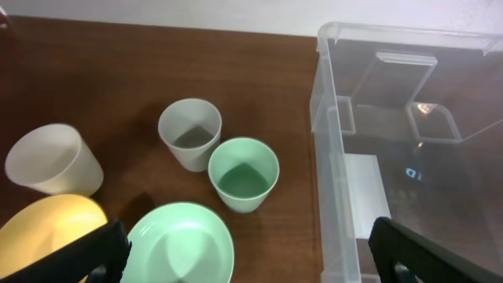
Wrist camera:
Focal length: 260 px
Q1. Starting from the centre of the picture, which direction leads away from the yellow bowl seen at x=64, y=216, left or right?
A1. right

Q2. If you covered the right half of this photo with your hand, would most of the yellow bowl seen at x=64, y=216 still be visible?
A2. yes

